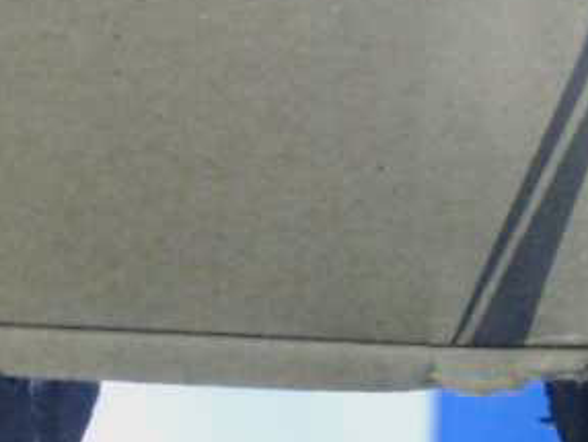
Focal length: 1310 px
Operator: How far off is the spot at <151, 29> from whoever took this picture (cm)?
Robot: 12.1
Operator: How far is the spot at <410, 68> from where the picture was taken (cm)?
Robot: 12.1
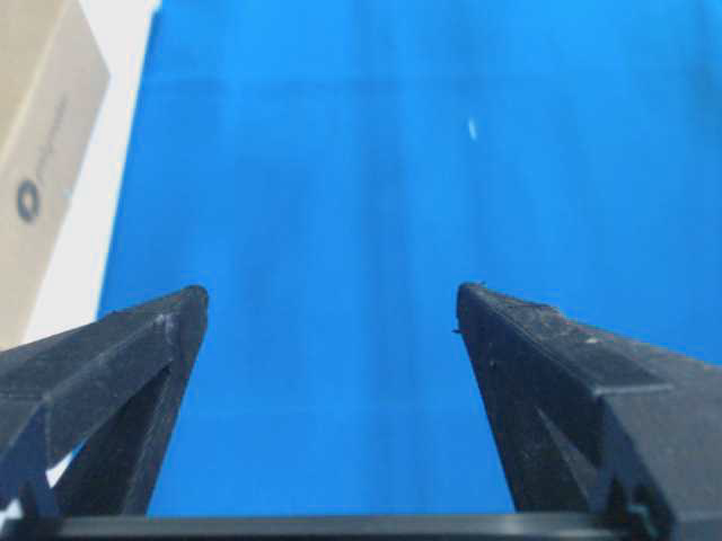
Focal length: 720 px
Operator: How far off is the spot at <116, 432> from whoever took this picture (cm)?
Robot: 12.8
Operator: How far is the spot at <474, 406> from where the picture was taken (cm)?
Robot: 41.9
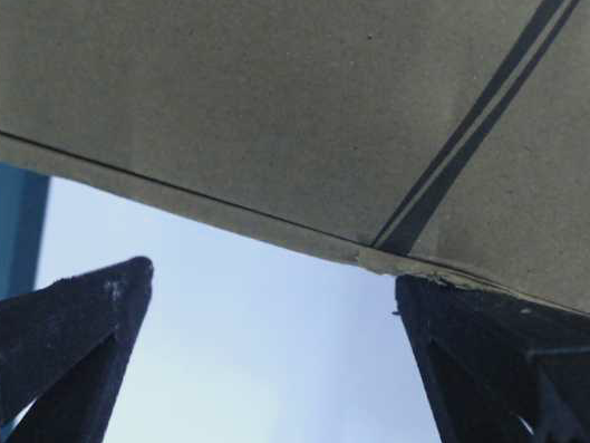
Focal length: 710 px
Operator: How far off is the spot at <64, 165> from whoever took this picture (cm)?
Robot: 22.5
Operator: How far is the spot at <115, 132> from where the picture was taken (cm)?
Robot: 21.8
